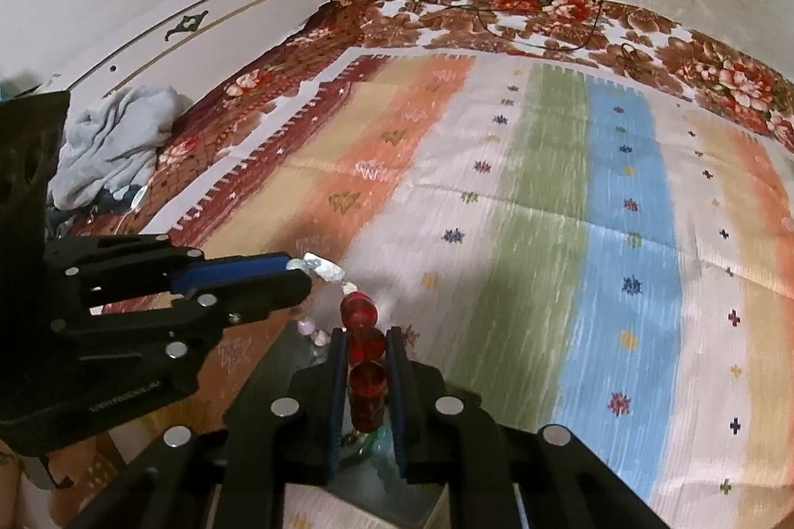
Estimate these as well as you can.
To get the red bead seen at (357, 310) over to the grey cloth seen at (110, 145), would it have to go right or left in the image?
left
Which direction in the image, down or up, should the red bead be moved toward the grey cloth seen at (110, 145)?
up
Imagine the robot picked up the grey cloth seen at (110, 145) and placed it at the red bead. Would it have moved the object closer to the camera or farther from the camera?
closer
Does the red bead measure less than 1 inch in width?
Yes
